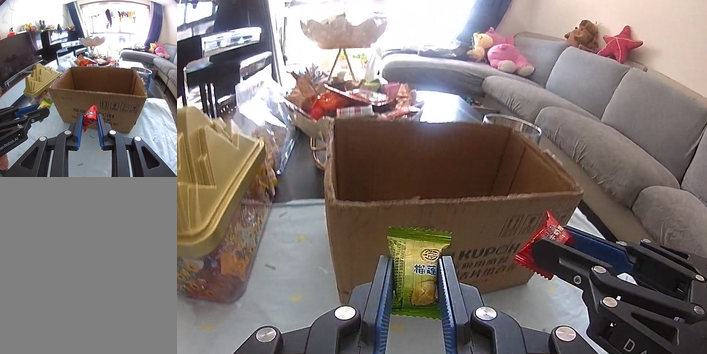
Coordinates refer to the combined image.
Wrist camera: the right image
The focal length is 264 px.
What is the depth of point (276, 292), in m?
0.251
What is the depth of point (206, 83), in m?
1.362
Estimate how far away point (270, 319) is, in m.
0.223
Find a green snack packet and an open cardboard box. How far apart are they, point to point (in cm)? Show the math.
Green snack packet: pixel (418, 270), depth ≈ 11.6 cm
Open cardboard box: pixel (448, 171), depth ≈ 33.9 cm
Offset in the image plane ≈ 7.8 cm
Depth offset = 33.9 − 11.6 = 22.3 cm
Straight-line distance = √(offset in the image plane² + depth offset²) = √(7.8² + 22.3²) = 23.6 cm
